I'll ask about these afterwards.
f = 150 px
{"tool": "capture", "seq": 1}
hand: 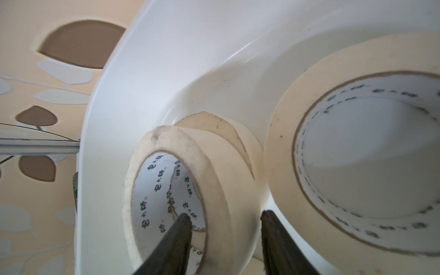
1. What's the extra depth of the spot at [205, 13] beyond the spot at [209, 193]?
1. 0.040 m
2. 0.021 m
1.
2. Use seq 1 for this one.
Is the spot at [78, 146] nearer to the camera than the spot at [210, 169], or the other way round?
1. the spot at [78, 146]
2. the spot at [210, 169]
2.
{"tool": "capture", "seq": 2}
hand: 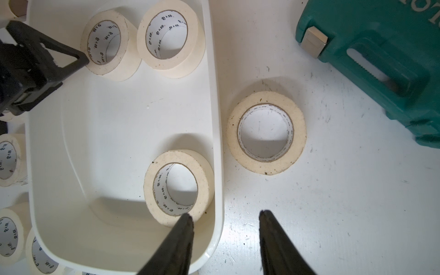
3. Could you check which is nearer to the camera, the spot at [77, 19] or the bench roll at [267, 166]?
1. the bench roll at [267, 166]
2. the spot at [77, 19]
1.
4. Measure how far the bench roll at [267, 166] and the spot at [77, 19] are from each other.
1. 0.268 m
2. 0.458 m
2.
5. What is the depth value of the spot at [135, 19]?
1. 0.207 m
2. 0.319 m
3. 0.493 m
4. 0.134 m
2.
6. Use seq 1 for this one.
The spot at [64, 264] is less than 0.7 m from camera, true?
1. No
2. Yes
2.
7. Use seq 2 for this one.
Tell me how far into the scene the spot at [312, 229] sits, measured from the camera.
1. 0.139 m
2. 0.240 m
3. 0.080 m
2.
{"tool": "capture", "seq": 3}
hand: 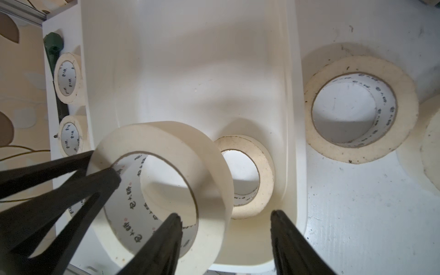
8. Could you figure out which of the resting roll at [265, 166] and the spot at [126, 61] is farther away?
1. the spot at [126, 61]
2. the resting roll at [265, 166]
1.
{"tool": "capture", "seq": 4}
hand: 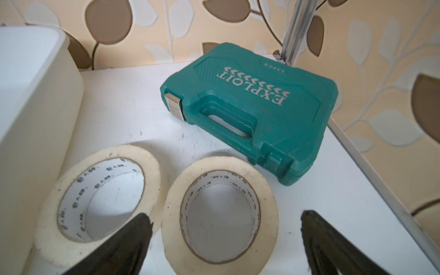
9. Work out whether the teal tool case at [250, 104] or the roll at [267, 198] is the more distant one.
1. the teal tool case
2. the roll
1.
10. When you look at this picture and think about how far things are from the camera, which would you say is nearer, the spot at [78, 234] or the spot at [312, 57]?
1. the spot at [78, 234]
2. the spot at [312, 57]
1.
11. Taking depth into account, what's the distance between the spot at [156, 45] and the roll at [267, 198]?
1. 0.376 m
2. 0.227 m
1.
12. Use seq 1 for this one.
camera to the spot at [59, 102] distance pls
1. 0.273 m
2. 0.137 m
1.
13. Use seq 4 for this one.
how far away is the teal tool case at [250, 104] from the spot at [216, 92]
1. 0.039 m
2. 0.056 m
2.
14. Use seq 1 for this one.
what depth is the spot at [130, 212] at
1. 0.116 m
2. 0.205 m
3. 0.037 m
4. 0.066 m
1.
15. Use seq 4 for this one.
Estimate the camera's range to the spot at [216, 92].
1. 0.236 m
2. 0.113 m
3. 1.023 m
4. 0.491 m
1.
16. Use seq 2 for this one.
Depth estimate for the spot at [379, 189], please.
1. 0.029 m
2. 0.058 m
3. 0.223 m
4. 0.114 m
3.
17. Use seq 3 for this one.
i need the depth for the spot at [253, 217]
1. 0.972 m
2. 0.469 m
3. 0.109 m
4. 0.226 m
4.
